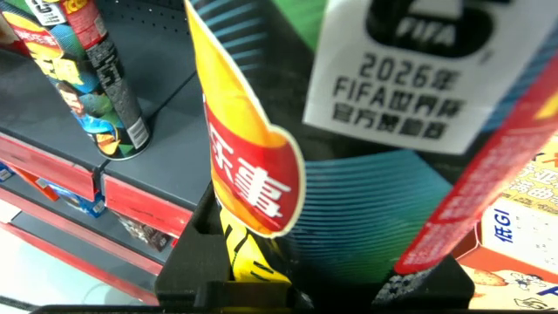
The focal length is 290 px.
I want to know how far the point at (540,228) is from the camera. Round it. Tell me briefly. I'd estimate 7 inches.
Which of the point at (166,224) and the point at (56,20) is at the greater distance from the camera? Tell me briefly. The more distant is the point at (166,224).
farther from camera: the point at (153,243) or the point at (34,111)? Tell me briefly. The point at (153,243) is the farther one.
In this picture, how far from the camera is the point at (160,124)? Round it. Tell me briefly. The point at (160,124) sits about 16 inches away.
What's the 3D distance the point at (540,228) to the point at (153,243)? Round it. Tell me briefly. Roughly 27 inches in a straight line.
What is the true 3D distance from the point at (160,124) to the point at (34,111)? Round it. Tell me briefly. Best guess: 7 inches.
